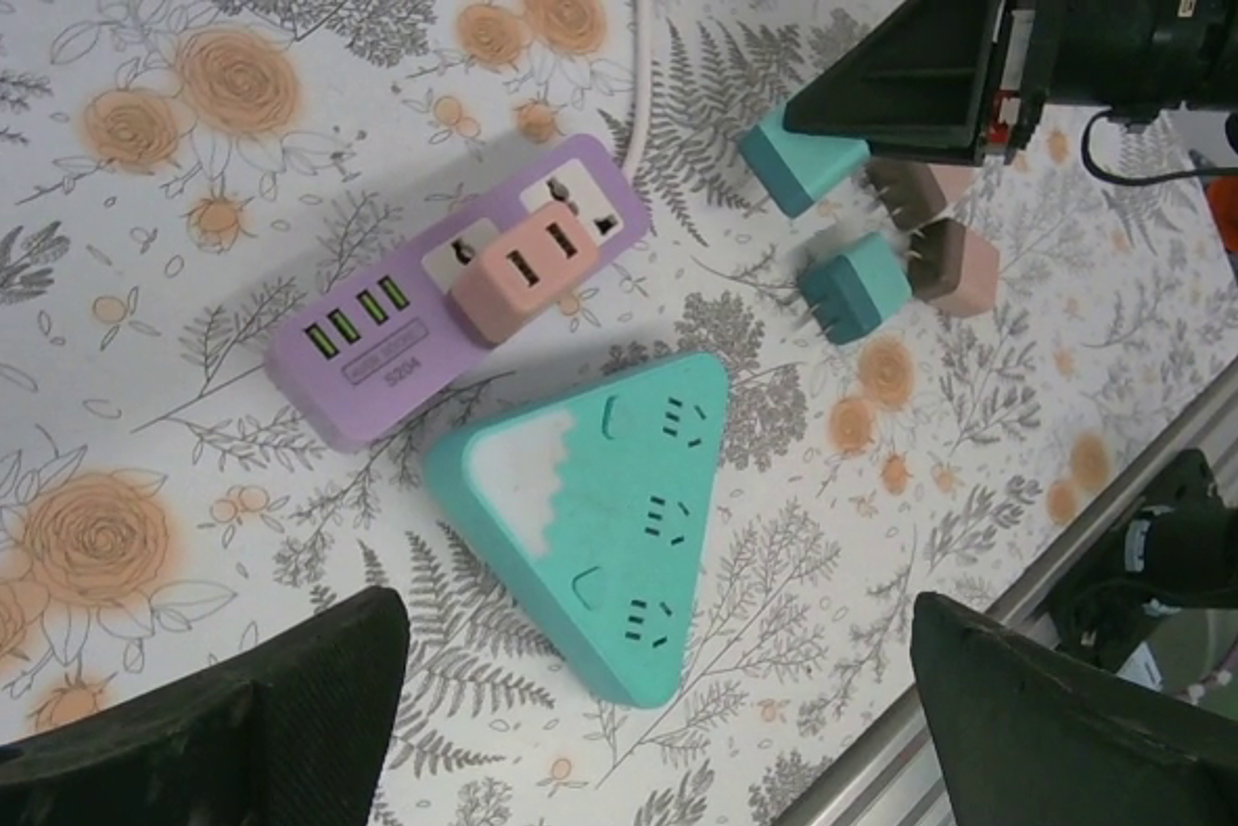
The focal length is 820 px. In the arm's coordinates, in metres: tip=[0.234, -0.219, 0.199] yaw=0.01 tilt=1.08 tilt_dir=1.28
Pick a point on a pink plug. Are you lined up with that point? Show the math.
Pink plug: pixel (536, 272)
Going straight down, the gripper lands at: (422, 611)
Gap right in the picture ~ 0.015 m
Gap up in the picture ~ 0.109 m
Picture right, in the arm's axes = (cos(yaw), sin(yaw)) = (cos(0.01), sin(0.01)) = (1.000, 0.010)
Picture up, in the arm's axes = (-sin(yaw), cos(yaw)) = (-0.010, 1.000)
Move = gap right * picture right + gap up * picture up = 0.015 * (1.000, 0.010) + 0.109 * (-0.010, 1.000) = (0.014, 0.109) m
Goal = tip + move = (0.234, -0.219) + (0.014, 0.109) = (0.248, -0.110) m
Distance to move = sqrt(0.014**2 + 0.109**2) = 0.110 m
Lined up (within 0.02 m)? 0.110 >= 0.02, so no
